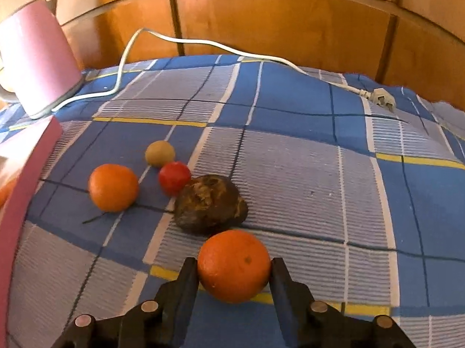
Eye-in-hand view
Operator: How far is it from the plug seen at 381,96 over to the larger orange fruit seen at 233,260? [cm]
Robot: 28.9 centimetres
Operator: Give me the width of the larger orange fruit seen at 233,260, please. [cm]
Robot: 3.5 centimetres
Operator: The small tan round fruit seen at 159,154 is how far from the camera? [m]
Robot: 0.176 metres
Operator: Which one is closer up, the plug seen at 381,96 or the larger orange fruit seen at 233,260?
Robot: The larger orange fruit
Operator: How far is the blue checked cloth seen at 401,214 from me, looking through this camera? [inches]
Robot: 6.0 inches
